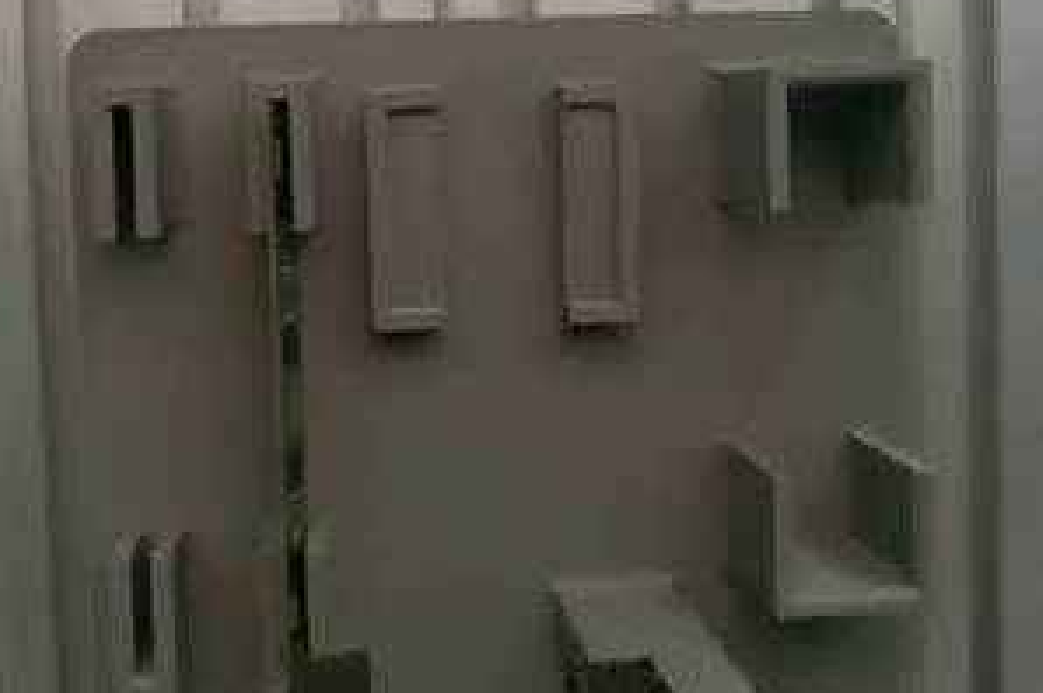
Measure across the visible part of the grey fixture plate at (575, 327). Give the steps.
Physical size ≈ 21.1 cm
Edges: (74, 455), (906, 433)
Size in pixels = √((906 - 74)² + (455 - 433)²) = 832 px
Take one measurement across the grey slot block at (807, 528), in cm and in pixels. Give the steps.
Physical size ≈ 4.4 cm
Edges: (729, 528), (922, 528)
Size in pixels = 922 - 729 = 193 px
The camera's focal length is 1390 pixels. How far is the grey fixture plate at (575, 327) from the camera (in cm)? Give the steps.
Depth = focal length × physical size / size in pixels = 1390 × 21.1 / 832 = 35.3 cm
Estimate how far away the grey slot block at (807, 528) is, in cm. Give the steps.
Depth = focal length × physical size / size in pixels = 1390 × 4.4 / 193 = 31.7 cm
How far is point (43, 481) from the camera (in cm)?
35.2
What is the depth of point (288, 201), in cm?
32.5
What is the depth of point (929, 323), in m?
0.360
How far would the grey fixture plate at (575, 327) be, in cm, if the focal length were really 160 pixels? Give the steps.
Depth = focal length × physical size / size in pixels = 160 × 21.1 / 832 = 4.1 cm
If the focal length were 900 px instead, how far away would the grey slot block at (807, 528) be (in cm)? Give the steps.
Depth = focal length × physical size / size in pixels = 900 × 4.4 / 193 = 20.5 cm
